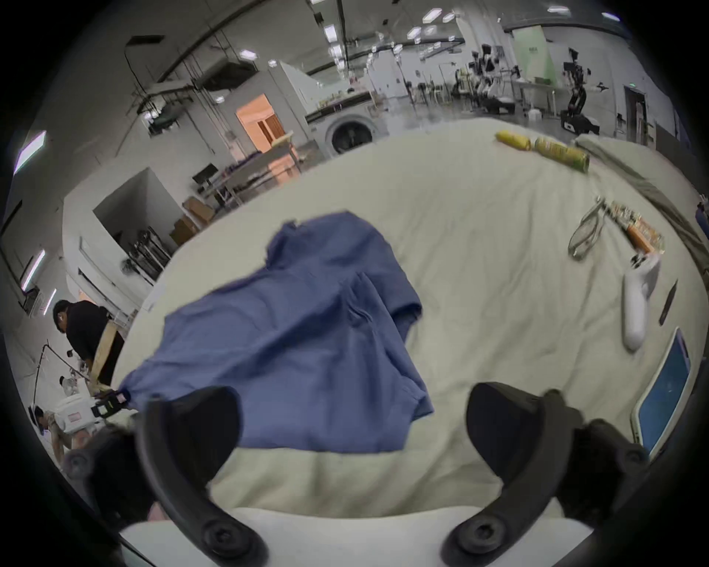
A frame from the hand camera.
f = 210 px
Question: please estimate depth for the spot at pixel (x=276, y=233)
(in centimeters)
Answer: Looks like 37.4 centimeters.

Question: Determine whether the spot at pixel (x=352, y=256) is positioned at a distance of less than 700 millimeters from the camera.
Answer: yes

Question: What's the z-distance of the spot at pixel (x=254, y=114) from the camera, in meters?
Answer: Around 4.697 meters.

